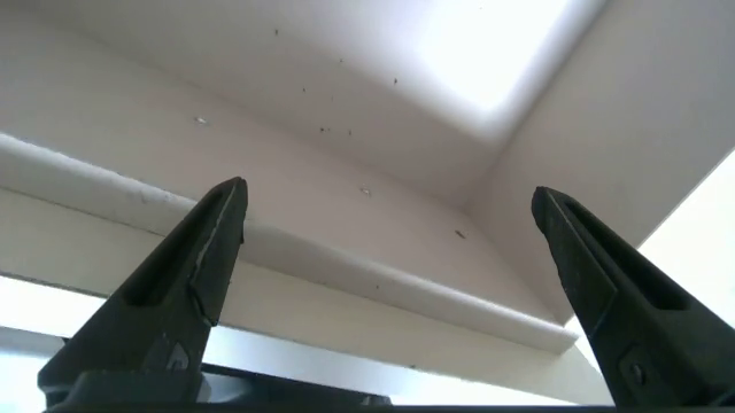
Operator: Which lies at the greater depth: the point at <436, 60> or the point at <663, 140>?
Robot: point at <436, 60>
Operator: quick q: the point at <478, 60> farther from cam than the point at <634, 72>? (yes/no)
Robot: yes
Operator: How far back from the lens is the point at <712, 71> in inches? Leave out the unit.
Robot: 7
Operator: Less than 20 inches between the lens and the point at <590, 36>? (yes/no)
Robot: yes
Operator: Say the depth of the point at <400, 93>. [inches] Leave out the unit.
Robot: 10
